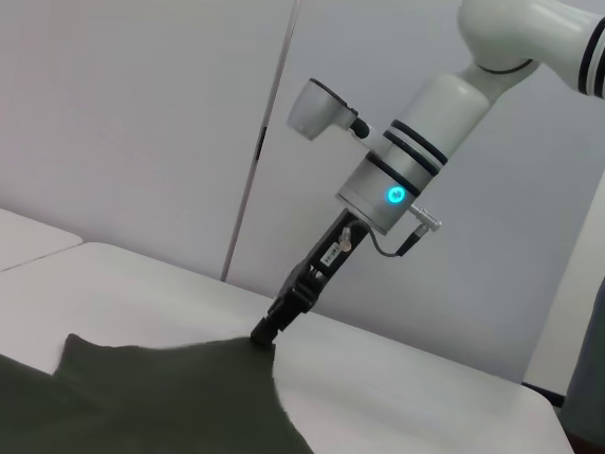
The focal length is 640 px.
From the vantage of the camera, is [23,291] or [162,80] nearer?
[23,291]

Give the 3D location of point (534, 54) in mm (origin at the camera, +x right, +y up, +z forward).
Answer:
(160, 119, 455)

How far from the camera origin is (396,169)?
47.6 centimetres

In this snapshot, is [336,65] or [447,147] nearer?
[447,147]

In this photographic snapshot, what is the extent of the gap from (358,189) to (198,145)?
345 mm

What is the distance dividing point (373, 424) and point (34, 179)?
0.54 metres

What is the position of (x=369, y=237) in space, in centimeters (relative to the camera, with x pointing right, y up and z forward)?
(8.0, -1.3, 76.9)

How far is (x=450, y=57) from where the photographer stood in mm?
720

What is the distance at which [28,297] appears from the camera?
59.5 cm

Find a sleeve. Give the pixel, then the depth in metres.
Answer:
[163, 394], 0.492 metres

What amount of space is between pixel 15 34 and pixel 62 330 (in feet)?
1.41

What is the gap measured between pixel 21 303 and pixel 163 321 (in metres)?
0.13

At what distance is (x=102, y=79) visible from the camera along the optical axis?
30.84 inches

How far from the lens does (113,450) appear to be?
0.40m

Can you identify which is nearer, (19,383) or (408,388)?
(19,383)

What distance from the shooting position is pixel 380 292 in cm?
77.8

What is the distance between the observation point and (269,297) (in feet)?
2.61

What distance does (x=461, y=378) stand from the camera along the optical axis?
714mm
